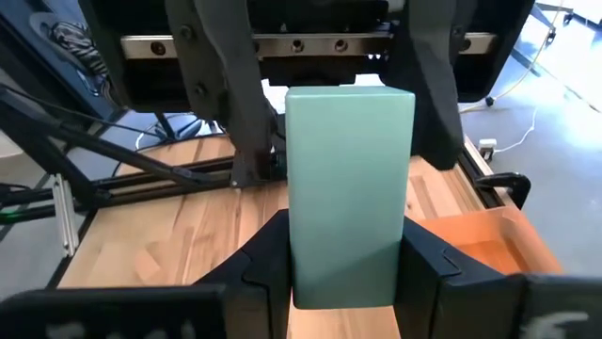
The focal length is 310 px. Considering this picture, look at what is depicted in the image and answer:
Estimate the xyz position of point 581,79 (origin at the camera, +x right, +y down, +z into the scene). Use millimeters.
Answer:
(1894, -624, 2087)

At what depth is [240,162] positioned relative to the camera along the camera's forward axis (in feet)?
2.070

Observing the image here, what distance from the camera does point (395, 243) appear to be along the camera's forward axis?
8.1cm

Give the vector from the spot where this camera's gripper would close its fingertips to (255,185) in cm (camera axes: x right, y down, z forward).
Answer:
(-11.5, 1.4, 50.5)

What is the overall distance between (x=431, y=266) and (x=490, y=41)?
121 millimetres

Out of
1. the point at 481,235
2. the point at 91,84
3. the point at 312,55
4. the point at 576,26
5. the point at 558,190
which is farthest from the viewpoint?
the point at 576,26

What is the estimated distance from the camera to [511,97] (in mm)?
2068

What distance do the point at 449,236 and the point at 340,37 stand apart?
0.416 metres

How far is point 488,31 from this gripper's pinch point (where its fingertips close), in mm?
114

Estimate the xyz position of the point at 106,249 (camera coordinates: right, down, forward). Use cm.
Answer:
(-37.2, 14.7, 56.1)

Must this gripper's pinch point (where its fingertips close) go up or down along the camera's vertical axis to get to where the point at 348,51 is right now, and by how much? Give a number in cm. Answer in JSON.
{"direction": "up", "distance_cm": 6.9}

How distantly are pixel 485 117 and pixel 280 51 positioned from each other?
2183 mm

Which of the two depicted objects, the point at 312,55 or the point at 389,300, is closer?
the point at 389,300

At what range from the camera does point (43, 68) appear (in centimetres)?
226.0

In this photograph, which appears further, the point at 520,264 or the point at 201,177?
the point at 201,177

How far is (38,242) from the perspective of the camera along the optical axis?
1788 mm

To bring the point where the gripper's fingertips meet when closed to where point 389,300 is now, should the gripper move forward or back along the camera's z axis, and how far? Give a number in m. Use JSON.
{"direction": "back", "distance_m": 0.024}

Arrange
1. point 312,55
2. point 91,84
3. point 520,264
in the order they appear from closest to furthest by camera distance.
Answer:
point 312,55 < point 520,264 < point 91,84

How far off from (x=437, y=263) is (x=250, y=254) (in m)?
0.042

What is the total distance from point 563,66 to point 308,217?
9.798 feet

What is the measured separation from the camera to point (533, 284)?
40mm

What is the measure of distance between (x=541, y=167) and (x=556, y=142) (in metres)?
0.244

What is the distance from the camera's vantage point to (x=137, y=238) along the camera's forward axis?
1.863 ft

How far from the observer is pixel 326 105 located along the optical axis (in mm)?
70

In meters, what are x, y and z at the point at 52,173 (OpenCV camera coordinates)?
(-0.477, 0.007, 0.564)

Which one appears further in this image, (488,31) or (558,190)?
(558,190)

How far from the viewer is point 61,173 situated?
0.567 m
